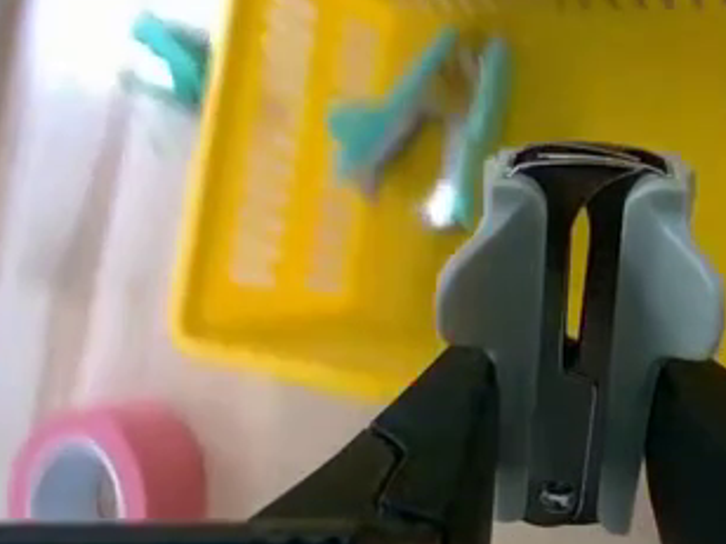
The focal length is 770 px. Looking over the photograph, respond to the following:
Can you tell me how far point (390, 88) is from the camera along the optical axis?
0.222 metres

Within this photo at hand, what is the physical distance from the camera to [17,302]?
12.44 inches

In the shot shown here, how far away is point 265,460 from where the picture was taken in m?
0.249

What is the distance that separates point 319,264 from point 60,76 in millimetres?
156

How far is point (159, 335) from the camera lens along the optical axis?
0.908 ft

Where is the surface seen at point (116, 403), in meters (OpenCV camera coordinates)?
(-0.084, 0.046, 0.285)

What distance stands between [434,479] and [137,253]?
235 millimetres

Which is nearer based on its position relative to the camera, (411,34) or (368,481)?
(368,481)

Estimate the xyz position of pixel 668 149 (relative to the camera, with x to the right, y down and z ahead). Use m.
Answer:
(0.078, -0.031, 0.185)

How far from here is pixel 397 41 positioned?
0.731 ft

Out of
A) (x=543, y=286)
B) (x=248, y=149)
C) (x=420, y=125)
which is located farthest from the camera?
(x=420, y=125)

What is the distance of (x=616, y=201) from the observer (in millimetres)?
86

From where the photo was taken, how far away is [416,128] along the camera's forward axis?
0.219 m

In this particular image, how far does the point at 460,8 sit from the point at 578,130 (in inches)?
1.87

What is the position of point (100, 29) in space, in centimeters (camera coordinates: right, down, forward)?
(-9.6, -9.1, 30.3)

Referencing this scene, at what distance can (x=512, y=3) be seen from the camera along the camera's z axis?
0.198m

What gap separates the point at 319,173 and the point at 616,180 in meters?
0.137

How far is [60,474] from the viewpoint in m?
0.267

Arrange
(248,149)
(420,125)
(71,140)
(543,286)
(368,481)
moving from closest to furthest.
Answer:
(368,481) → (543,286) → (248,149) → (420,125) → (71,140)

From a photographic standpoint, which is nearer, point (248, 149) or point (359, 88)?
point (248, 149)

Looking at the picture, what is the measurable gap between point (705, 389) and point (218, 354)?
5.02 inches

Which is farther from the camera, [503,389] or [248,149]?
[248,149]

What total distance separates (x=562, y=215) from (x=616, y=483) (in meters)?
0.034
